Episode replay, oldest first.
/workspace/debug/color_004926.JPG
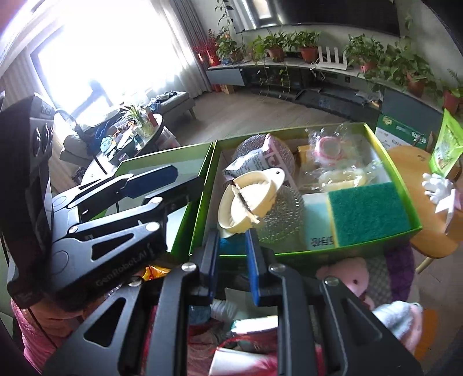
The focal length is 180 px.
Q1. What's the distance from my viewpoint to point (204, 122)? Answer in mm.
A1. 1741 millimeters

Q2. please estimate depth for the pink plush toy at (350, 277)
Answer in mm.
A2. 138 millimeters

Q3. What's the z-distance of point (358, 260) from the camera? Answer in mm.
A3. 154 millimeters

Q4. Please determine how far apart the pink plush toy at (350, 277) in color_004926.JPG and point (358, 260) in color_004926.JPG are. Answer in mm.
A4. 28 millimeters

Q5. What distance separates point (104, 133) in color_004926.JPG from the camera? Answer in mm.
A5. 1181 millimeters

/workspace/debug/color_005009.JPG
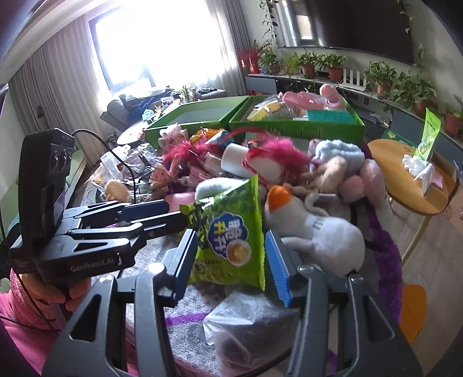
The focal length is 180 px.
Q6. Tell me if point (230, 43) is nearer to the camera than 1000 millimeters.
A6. no

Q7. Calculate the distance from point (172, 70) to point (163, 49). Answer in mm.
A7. 397 millimeters

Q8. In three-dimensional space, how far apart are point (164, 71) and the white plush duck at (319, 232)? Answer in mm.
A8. 2852 millimeters

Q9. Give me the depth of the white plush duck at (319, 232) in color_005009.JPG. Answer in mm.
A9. 149 millimeters

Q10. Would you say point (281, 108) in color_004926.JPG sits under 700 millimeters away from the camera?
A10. no

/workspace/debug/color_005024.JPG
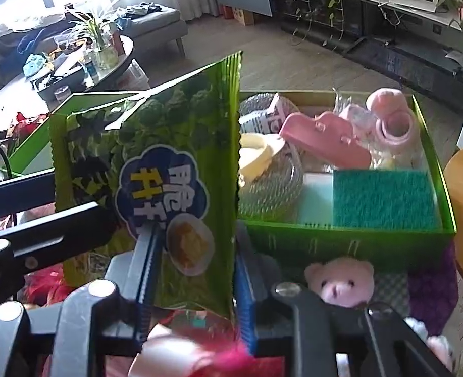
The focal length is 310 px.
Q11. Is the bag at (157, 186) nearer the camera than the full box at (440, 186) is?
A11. yes

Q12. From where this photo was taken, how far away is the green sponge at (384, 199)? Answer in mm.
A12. 248 millimeters

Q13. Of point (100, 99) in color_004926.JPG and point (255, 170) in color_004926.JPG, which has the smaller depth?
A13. point (255, 170) in color_004926.JPG

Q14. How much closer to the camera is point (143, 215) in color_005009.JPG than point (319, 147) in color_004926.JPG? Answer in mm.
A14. 50 millimeters

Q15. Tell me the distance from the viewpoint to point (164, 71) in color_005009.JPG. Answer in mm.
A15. 2085 millimeters

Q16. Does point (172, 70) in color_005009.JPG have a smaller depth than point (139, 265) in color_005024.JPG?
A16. no

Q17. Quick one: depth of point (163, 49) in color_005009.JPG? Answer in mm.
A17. 1855 millimeters

